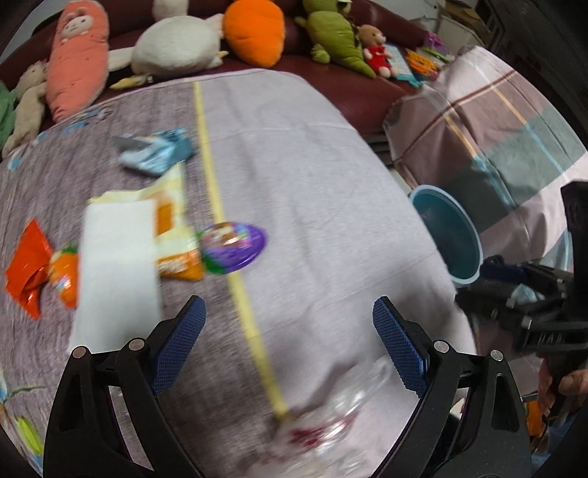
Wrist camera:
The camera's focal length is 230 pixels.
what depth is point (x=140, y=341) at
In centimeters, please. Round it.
7 cm.

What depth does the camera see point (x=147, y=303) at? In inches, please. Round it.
5 in.

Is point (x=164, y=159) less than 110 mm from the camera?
No.

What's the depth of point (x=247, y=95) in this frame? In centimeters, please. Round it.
35 cm.

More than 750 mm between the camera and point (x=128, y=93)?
No.

